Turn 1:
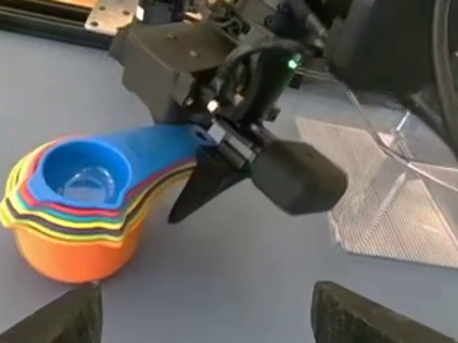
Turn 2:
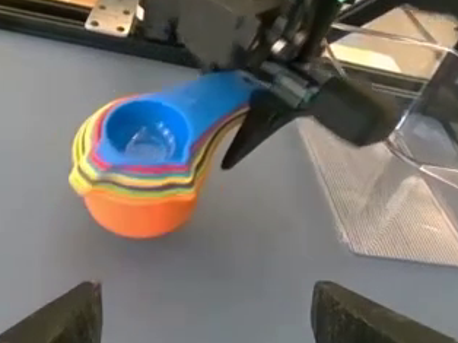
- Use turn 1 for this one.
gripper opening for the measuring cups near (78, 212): 7.4 centimeters
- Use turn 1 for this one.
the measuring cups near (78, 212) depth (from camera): 26.0 centimeters
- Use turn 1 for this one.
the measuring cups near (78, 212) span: 10.5 centimeters
